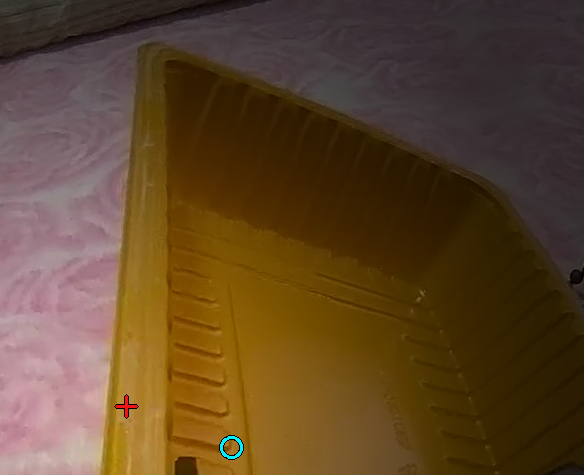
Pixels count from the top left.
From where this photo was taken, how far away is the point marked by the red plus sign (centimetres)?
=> That's 11.6 cm.
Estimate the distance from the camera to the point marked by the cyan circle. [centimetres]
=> 20.0 cm or so.
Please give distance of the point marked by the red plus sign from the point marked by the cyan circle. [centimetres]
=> Roughly 9.2 cm.
